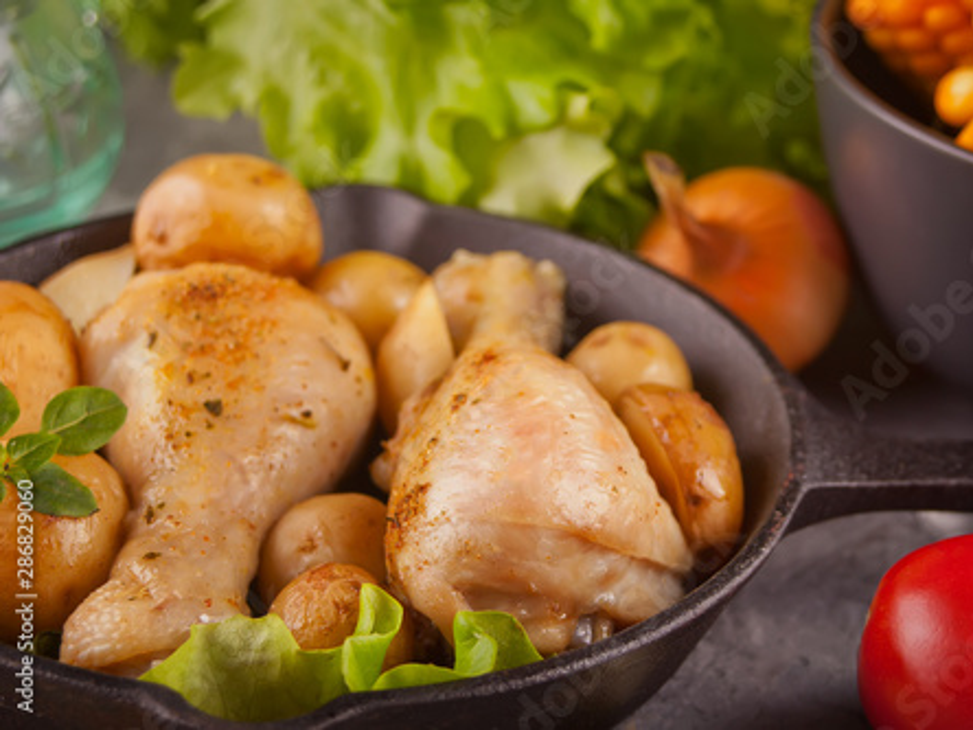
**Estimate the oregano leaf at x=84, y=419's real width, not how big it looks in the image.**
~14 millimeters

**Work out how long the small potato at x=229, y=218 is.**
~49 millimeters

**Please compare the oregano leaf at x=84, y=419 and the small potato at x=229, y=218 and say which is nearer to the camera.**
the oregano leaf

